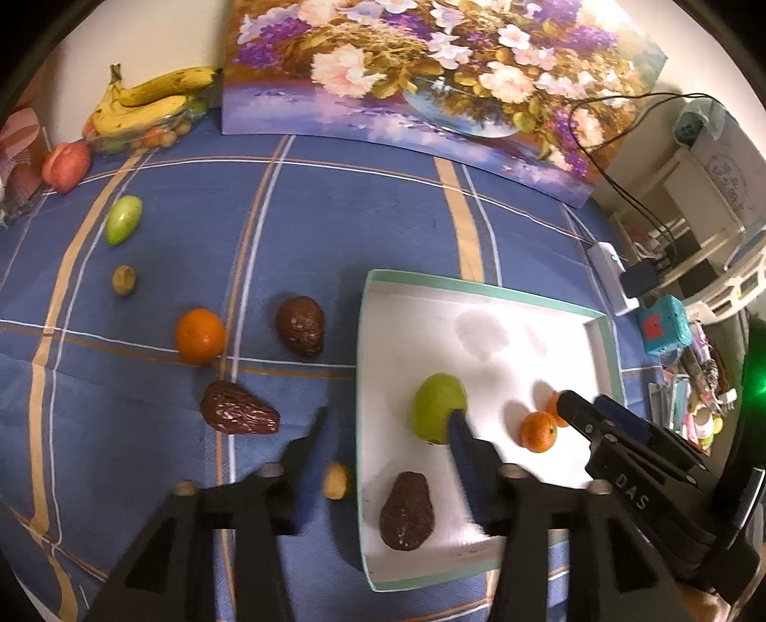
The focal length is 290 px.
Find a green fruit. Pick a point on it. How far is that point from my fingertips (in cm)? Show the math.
Where the fingertips would meet: at (386, 412), depth ≈ 13.1 cm
Green fruit: at (438, 406), depth ≈ 18.2 cm
Forward = object depth - fingertip depth = 18.2 - 13.1 = 5.1 cm
Right of the fingertips ≈ 3.3 cm
Down from the fingertips ≈ 1.1 cm
Straight-line distance = √(forward² + right² + down²) = √(5.1² + 3.3² + 1.1²) = 6.2 cm
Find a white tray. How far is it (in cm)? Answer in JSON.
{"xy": [483, 289], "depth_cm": 24.2}
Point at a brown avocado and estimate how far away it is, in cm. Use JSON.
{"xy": [407, 512], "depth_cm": 16.2}
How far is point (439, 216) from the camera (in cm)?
28.7
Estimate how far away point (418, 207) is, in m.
0.285
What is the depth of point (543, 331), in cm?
27.6
